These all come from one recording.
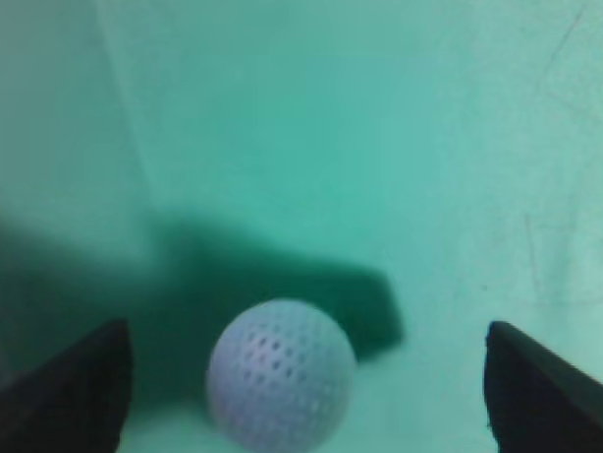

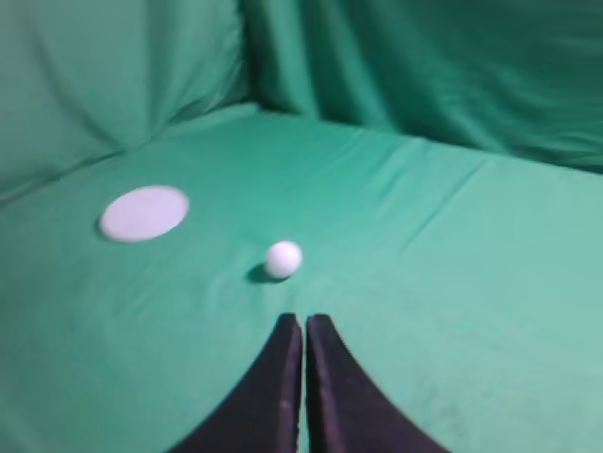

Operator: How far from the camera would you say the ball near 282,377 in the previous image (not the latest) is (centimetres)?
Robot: 11.7 centimetres
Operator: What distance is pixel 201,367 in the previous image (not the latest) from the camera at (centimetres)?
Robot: 15.5 centimetres
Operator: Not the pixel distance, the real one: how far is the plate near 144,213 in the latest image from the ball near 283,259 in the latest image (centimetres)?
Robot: 29.2 centimetres
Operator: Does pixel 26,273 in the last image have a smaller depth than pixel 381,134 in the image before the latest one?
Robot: no
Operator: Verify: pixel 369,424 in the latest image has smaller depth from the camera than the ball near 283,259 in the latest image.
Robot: yes
